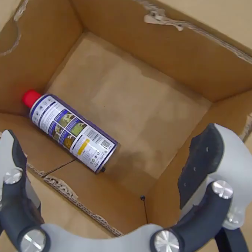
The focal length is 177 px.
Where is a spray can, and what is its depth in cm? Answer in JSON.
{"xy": [72, 131], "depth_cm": 28.9}
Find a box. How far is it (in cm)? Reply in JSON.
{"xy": [172, 55], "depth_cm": 25.3}
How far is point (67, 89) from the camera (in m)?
0.36
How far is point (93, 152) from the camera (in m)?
0.28
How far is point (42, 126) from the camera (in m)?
0.31
